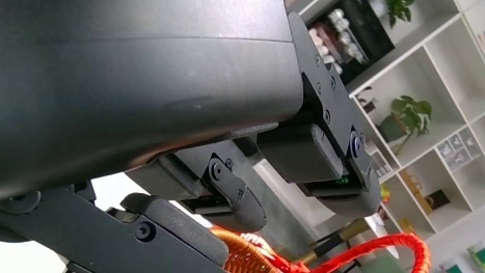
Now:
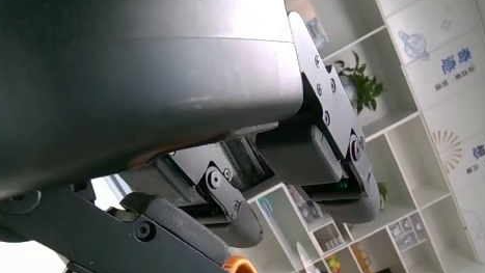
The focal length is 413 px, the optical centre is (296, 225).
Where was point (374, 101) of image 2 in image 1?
[408, 10]
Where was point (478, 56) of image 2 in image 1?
out of view
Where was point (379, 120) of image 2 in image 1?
[416, 32]
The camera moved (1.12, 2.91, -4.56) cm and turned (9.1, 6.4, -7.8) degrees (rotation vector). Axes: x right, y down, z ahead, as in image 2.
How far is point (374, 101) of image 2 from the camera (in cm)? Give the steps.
Same point in image 1: (408, 10)
Lens distortion: small
Corrected for the turn = (408, 10) rotated by (-9.1, -6.4, 7.8) degrees = (376, 104)
Parallax in y = 104 − 101 = 3 px, too small to triangulate
Depth by eye ≈ 331.3 cm
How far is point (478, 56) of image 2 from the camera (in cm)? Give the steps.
Same point in image 1: out of view, so can't triangulate
Depth by eye ≈ 318.2 cm
